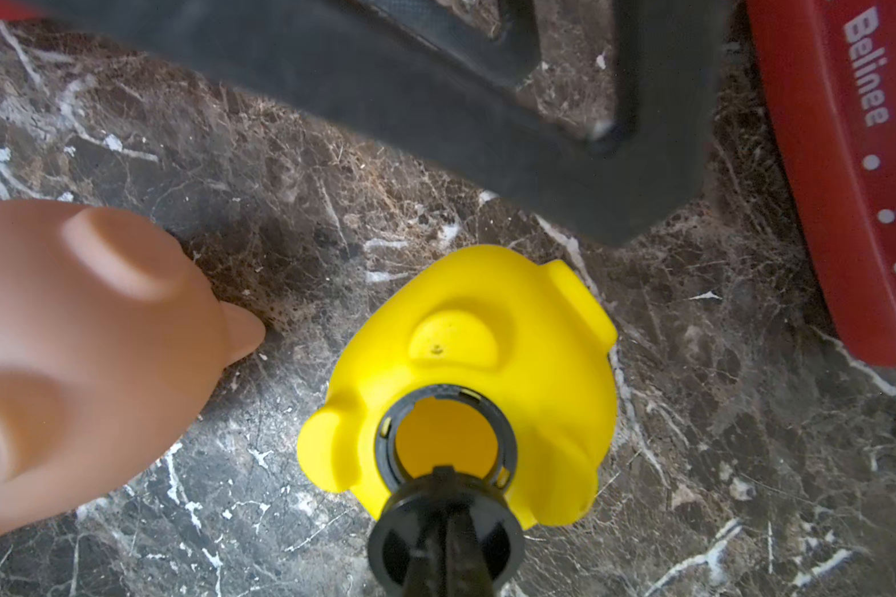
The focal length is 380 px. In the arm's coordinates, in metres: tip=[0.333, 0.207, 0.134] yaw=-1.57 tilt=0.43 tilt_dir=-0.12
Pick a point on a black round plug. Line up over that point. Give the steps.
Black round plug: pixel (392, 547)
Where the gripper would land: (442, 474)
Offset right in the image ≈ -0.013 m
Offset up in the image ≈ -0.001 m
Image right, in the arm's axes = (cos(yaw), sin(yaw)) = (cos(-1.57), sin(-1.57)) = (0.001, -1.000)
Image up, in the arm's axes = (-sin(yaw), cos(yaw)) = (1.000, 0.001)
Move = offset right * image right + offset up * image up = -0.013 * (0.001, -1.000) + (-0.001) * (1.000, 0.001) = (-0.001, 0.013) m
New position = tip + move = (0.333, 0.207) + (-0.001, 0.013) = (0.332, 0.220) m
Length of the move = sqrt((-0.001)^2 + 0.013^2) = 0.013 m
Lined up to begin with (within 0.02 m)? 0.013 < 0.02, so yes
